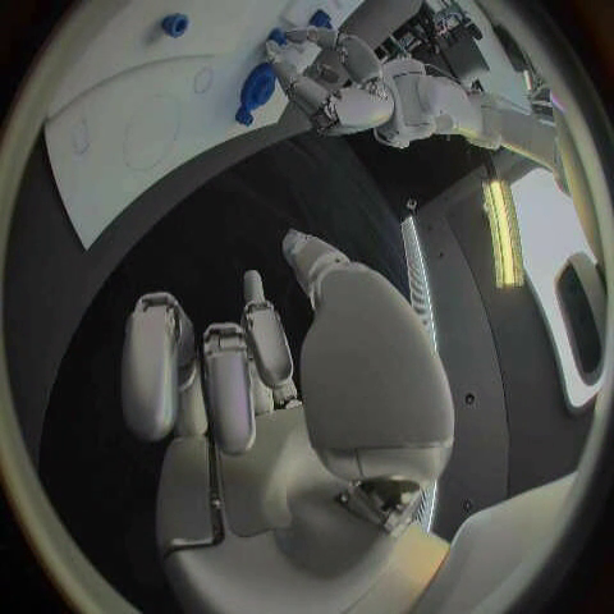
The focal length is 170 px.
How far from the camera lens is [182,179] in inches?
7.29

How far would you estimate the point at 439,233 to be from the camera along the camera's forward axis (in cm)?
186.1

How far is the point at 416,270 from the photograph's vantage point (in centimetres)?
201.6

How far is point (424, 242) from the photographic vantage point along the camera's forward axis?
6.745 ft

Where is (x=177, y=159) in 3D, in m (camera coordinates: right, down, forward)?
(-0.149, -0.139, 0.142)

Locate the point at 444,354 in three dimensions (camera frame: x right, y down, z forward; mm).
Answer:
(1363, 378, 1322)

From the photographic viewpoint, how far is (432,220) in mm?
2027

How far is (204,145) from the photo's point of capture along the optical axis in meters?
0.168

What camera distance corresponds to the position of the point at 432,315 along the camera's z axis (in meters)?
1.592

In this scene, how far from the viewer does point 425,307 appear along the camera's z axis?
1.712 meters

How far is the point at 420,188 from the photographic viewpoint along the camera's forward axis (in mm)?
2144
